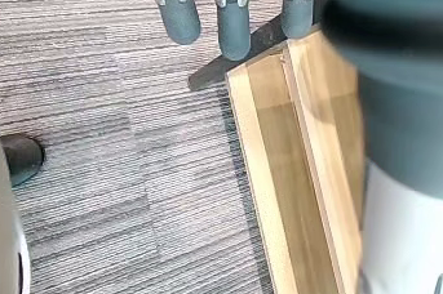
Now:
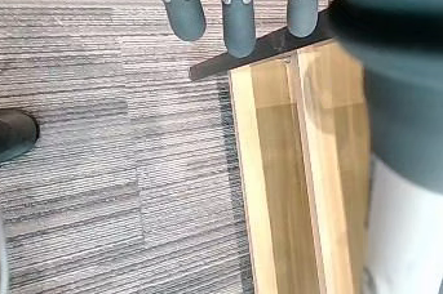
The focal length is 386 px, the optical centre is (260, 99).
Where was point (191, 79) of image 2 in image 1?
[191, 88]
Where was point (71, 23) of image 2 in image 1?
[67, 45]
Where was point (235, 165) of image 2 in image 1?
[243, 170]
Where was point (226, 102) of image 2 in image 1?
[227, 108]
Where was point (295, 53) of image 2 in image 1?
[286, 46]
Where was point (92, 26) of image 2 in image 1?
[87, 46]
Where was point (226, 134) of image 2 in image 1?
[231, 140]
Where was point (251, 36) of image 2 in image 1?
moved
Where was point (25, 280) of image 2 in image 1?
out of view
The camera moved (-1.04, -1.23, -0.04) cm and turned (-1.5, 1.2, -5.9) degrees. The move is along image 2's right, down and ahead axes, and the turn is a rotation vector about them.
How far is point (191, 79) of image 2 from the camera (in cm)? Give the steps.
In image 1: (191, 88)
Lens distortion: small
Without the rotation = (191, 88) rotated by (1.5, -1.2, 5.9) degrees = (185, 70)
Parallax in y = 70 - 79 = -9 px, too small to triangulate
Depth ≈ 56.6 cm
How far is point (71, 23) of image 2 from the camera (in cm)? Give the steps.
In image 1: (67, 45)
Lens distortion: small
Without the rotation = (67, 45) rotated by (1.5, -1.2, 5.9) degrees = (63, 14)
Parallax in y = 14 - 23 = -9 px, too small to triangulate
Depth ≈ 50.1 cm
